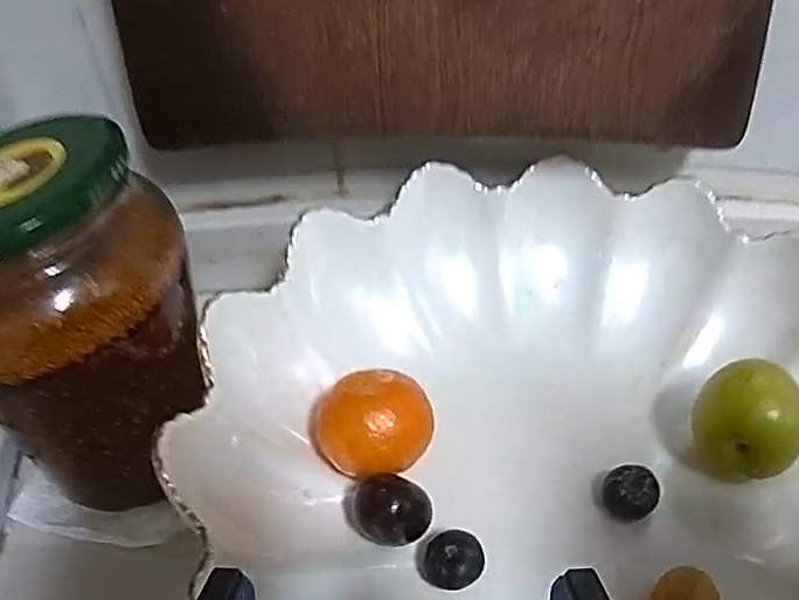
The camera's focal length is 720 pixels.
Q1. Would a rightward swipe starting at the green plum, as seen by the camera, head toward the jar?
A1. no

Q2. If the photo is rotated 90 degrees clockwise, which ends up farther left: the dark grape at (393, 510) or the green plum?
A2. the dark grape

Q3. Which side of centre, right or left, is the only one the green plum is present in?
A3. right

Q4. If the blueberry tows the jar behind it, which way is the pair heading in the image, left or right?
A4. right

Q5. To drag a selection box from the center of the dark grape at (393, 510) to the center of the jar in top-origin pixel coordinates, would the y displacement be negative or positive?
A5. negative

